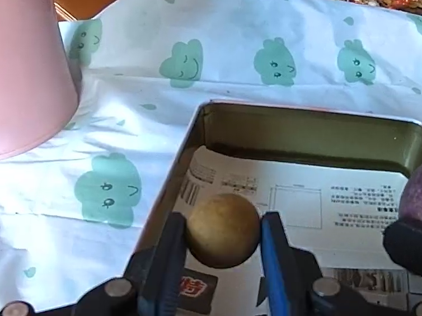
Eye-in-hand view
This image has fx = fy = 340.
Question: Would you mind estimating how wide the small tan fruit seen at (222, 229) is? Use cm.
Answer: approximately 2.4cm

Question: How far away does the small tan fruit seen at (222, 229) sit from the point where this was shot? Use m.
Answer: approximately 0.105m

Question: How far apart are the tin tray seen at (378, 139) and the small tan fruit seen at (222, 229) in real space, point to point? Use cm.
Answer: approximately 14.9cm

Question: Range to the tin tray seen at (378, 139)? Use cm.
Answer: approximately 21.0cm

